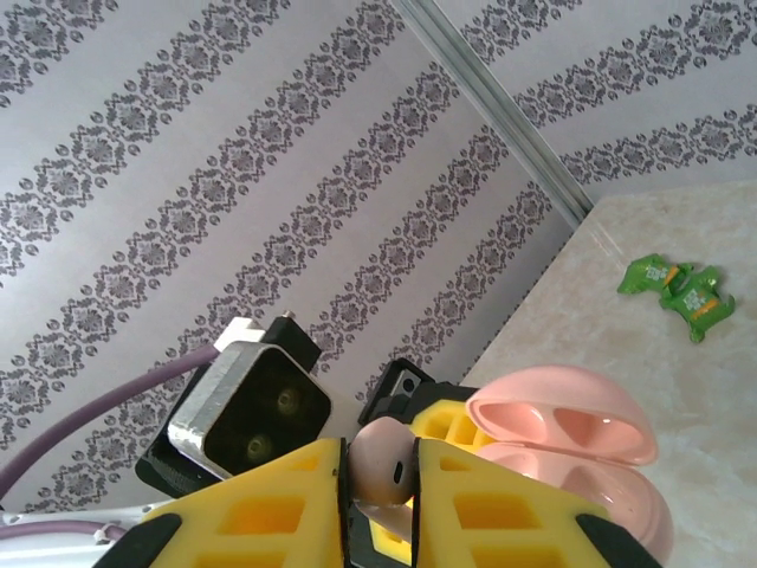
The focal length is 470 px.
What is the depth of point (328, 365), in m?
0.731
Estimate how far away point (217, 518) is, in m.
0.063
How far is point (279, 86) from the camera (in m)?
0.670
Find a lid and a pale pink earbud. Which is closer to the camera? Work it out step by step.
Lid: at (552, 407), depth ~ 11.5 cm
Pale pink earbud: at (380, 456), depth ~ 8.8 cm
Compare the depths: 8.8 < 11.5
Closer to the camera: pale pink earbud
